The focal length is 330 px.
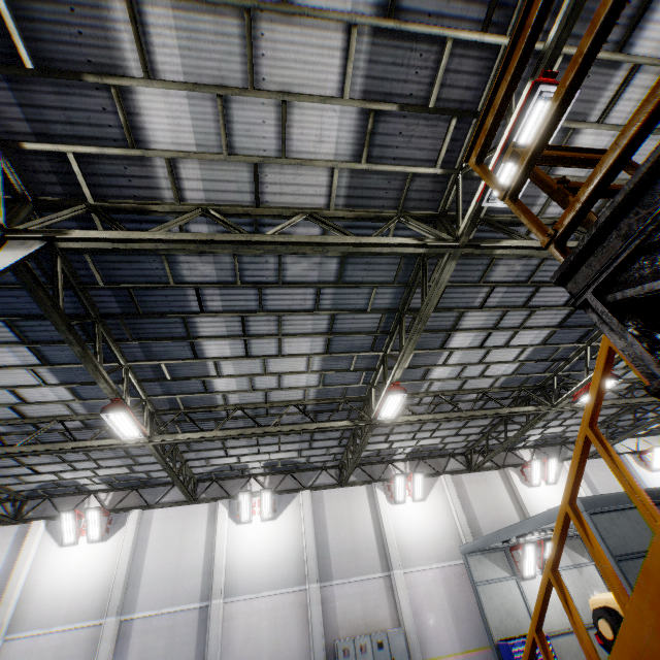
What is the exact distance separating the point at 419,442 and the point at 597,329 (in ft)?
31.6

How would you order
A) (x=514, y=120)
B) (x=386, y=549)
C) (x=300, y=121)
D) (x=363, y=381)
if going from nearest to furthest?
(x=514, y=120) → (x=300, y=121) → (x=363, y=381) → (x=386, y=549)

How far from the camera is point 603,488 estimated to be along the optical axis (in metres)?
19.2

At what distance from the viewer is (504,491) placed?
18438 millimetres

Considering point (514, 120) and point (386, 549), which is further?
point (386, 549)

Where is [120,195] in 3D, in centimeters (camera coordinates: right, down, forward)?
(-371, -238, 583)

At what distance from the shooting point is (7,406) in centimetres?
997

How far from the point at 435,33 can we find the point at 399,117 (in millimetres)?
1101

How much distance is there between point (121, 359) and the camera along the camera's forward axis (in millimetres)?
8883

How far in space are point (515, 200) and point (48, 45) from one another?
19.8 ft

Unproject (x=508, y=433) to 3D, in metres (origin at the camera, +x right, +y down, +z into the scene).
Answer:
(9.89, 5.73, 18.23)

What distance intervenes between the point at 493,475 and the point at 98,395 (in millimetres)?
19759

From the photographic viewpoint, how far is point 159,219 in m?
6.26

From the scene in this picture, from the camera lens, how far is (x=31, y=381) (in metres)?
9.33

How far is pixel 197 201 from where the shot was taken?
6.11 metres

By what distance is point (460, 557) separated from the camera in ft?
52.8

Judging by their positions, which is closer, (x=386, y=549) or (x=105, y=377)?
(x=105, y=377)

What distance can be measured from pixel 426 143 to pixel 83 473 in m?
18.1

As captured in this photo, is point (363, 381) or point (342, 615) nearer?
point (363, 381)

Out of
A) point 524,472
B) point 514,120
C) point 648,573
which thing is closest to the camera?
point 648,573

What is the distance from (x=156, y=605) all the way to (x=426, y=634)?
11.4 meters

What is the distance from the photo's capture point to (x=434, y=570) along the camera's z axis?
51.2 ft

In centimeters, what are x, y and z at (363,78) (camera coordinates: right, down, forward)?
(51, -383, 503)
